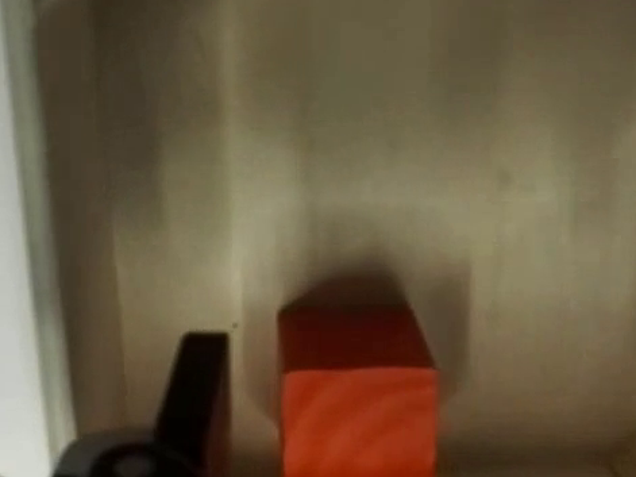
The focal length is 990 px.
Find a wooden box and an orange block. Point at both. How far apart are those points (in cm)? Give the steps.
Wooden box: pixel (534, 95), depth ~ 20.0 cm
Orange block: pixel (359, 388), depth ~ 18.7 cm
Difference across the image ~ 6.8 cm
Depth difference = 20.0 - 18.7 = 1.3 cm
Straight-line distance = sqrt(difference across the image**2 + depth difference**2) = sqrt(6.8**2 + 1.3**2) = 6.9 cm
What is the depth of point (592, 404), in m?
0.23
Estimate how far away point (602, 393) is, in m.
0.23
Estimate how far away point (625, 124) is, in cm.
20.4
